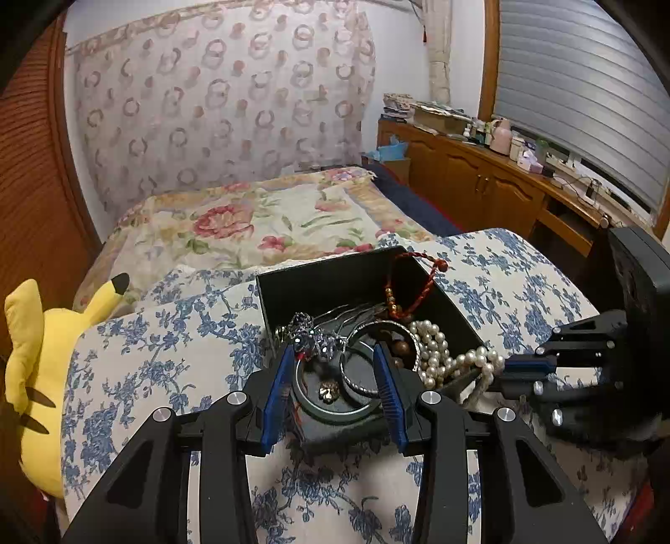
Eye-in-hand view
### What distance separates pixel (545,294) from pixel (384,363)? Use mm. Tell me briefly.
Looks like 310 mm.

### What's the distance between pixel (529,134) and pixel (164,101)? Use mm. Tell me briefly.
2470 mm

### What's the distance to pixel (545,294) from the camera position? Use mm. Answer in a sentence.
That's 263 mm.

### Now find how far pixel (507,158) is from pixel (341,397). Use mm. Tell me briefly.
About 1677 mm, straight-line.

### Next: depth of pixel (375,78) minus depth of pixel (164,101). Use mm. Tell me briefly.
Around 477 mm deeper.

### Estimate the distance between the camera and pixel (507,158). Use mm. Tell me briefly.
Somewhere near 1169 mm.

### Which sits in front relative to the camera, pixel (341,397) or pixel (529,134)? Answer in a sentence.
Pixel (341,397) is the nearer one.

